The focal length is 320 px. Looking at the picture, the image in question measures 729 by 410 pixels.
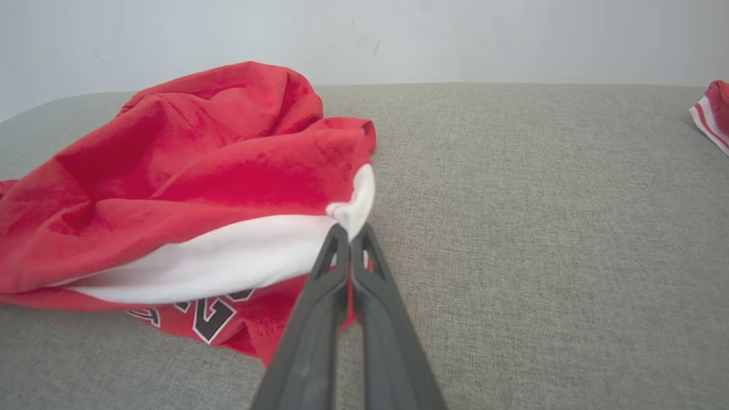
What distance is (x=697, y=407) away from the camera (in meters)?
0.104

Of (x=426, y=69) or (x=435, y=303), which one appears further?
(x=426, y=69)

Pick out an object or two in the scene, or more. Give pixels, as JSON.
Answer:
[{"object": "white hem", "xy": [352, 216]}]

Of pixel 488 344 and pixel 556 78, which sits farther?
pixel 556 78

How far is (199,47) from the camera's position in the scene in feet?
1.874

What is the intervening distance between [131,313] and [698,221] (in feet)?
1.005

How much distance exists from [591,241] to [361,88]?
0.937 feet

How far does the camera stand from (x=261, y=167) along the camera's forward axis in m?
0.152

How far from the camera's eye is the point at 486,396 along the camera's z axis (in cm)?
11.6

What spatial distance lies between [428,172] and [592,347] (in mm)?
133

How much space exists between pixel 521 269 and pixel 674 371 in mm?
67

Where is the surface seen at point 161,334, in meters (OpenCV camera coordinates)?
(-0.099, 0.064, 0.150)

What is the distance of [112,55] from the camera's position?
62.7 centimetres

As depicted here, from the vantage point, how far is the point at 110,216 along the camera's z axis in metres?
0.156

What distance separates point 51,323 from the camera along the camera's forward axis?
16.2cm

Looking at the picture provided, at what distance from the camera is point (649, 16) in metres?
0.392

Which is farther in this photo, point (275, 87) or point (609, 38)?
point (609, 38)

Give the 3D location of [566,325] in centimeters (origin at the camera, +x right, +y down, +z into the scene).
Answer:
(8.6, 5.1, 13.1)
